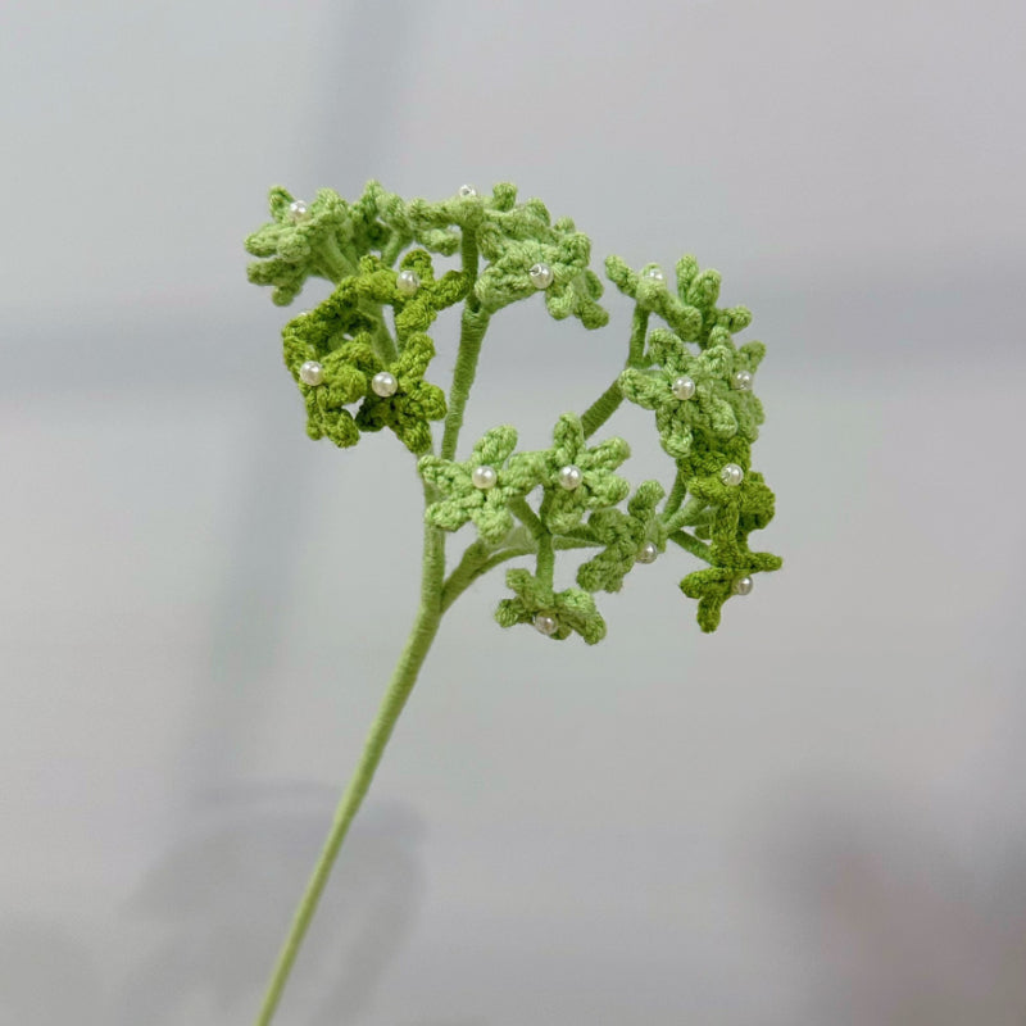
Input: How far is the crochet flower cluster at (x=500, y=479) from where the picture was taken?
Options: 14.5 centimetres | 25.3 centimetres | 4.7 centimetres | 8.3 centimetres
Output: 25.3 centimetres
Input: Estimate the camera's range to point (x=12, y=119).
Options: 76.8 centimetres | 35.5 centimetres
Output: 35.5 centimetres
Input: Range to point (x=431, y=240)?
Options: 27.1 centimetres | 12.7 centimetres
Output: 27.1 centimetres
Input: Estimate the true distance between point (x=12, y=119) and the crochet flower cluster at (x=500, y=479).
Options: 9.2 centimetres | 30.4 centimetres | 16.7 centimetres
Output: 16.7 centimetres
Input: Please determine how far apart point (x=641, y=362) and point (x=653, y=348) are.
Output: 0.6 centimetres
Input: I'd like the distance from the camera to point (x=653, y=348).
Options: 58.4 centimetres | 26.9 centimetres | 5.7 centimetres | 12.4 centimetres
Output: 26.9 centimetres
